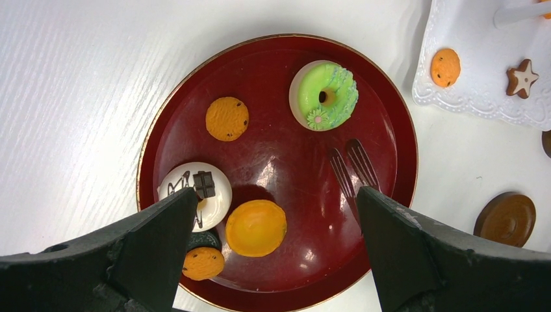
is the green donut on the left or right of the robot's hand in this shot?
right

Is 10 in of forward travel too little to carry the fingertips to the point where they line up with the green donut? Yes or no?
no

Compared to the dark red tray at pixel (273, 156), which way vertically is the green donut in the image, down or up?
up

